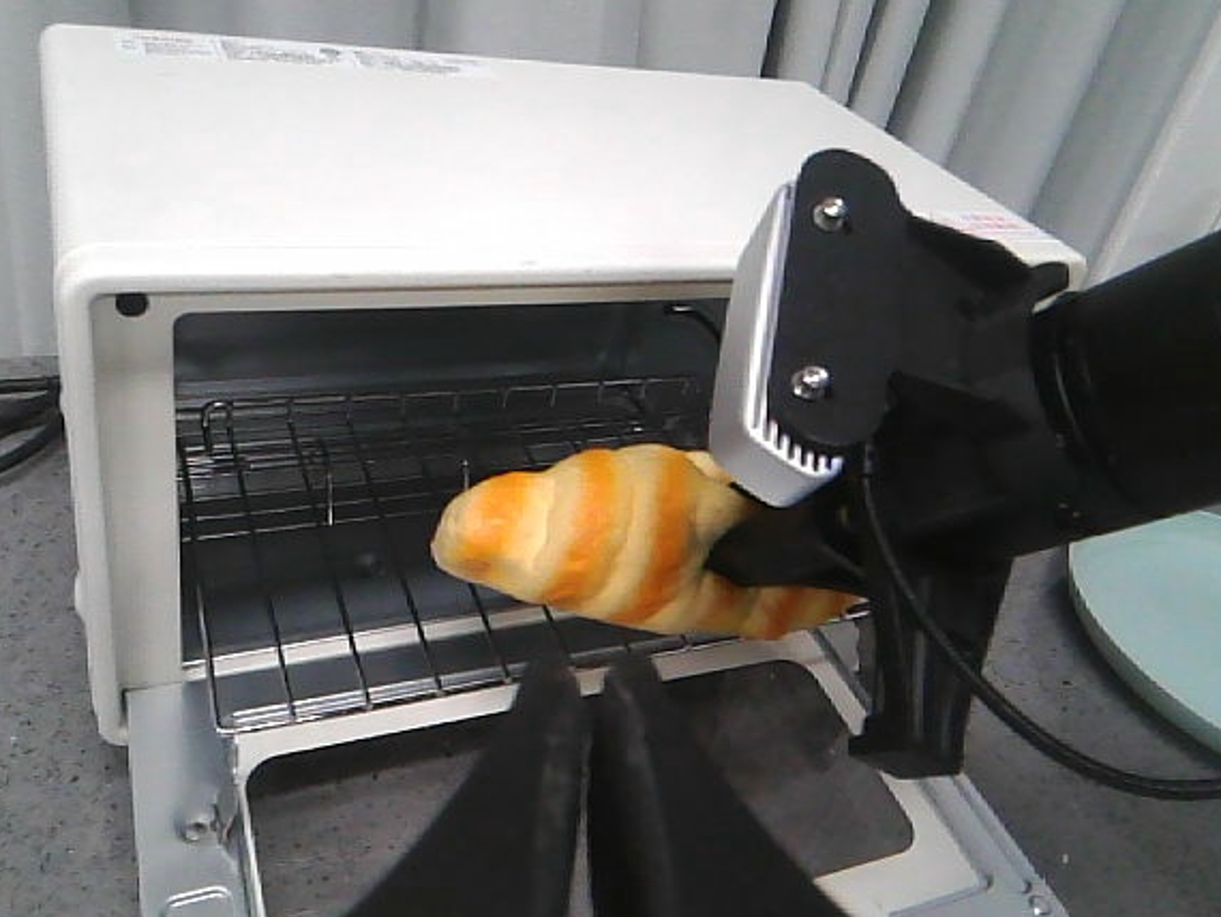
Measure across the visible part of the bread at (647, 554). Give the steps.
Physical size ~ 5.7 cm
Endpoints: (633, 627), (668, 448)
Size in the image = sqrt((668 - 633)**2 + (627 - 448)**2) = 182 px
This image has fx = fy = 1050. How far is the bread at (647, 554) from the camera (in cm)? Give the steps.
Distance = focal length * physical size / size in the image = 1050 * 5.7 / 182 = 32.9 cm
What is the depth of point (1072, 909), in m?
0.397
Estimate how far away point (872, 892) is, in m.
0.360
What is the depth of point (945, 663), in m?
0.230
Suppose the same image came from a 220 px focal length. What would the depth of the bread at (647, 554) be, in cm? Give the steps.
Distance = focal length * physical size / size in the image = 220 * 5.7 / 182 = 6.9 cm
